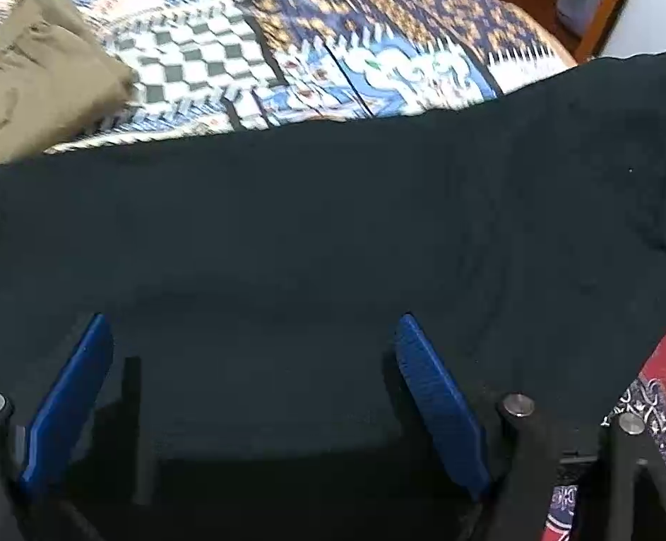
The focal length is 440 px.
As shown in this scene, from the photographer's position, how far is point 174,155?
17.9 centimetres

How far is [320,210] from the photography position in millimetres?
177

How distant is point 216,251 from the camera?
0.528ft

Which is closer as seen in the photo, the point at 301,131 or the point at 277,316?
the point at 277,316

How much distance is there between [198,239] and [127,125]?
11.8 cm

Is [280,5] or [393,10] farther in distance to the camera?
[393,10]

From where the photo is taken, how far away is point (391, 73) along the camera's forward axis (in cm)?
28.2

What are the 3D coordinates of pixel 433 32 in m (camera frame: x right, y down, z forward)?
(0.095, -0.200, 0.329)

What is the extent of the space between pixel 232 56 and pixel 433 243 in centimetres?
19.6

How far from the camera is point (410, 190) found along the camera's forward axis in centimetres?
19.1

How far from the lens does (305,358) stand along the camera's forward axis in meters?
0.14

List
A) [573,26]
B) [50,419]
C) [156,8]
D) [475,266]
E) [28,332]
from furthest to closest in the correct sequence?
[573,26] > [156,8] > [475,266] > [28,332] > [50,419]

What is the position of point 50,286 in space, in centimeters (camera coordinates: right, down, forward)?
(-10.6, 1.0, 14.1)

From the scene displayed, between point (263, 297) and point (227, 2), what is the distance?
26.2 centimetres

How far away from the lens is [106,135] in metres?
0.22

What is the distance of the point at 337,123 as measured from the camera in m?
0.21

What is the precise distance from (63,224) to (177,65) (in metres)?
0.15

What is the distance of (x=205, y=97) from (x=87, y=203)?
0.12 m

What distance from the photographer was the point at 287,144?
0.635ft

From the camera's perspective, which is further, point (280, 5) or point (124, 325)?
point (280, 5)

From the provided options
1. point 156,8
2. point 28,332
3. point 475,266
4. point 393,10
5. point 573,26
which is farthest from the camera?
point 573,26

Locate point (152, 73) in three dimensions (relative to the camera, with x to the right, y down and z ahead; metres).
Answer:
(-0.115, -0.127, 0.243)

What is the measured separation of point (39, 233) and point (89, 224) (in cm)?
2.4
